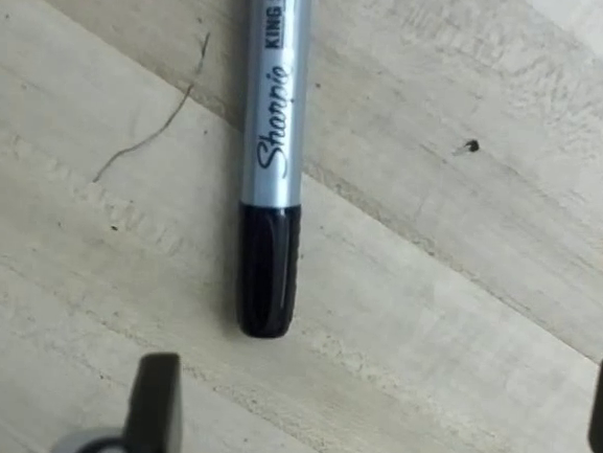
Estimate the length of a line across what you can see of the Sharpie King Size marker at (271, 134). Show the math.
Actual size: about 1.9 cm
Edges: (245, 134), (301, 136)
Apparent size = sqrt((301 - 245)^2 + (136 - 134)^2) = 56 px
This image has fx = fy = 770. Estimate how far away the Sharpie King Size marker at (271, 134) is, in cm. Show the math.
Depth = focal length * actual size / apparent size = 770 * 1.9 / 56 = 26.1 cm
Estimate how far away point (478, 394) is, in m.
0.310
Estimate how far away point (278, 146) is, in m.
0.263
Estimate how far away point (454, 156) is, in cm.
28.5
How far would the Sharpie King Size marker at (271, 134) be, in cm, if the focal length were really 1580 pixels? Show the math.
Depth = focal length * actual size / apparent size = 1580 * 1.9 / 56 = 53.6 cm
